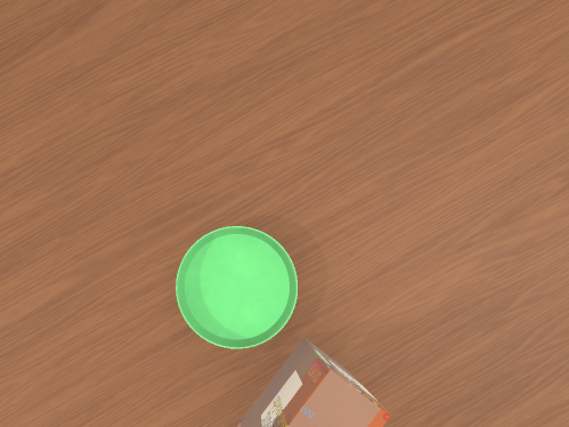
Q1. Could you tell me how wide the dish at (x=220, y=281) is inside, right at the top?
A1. 8.9 cm.

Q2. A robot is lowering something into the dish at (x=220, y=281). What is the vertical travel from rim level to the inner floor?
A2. 1.3 cm.

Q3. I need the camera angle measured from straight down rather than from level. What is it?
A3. 7 deg.

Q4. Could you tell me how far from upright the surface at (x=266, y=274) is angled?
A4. 90 deg.

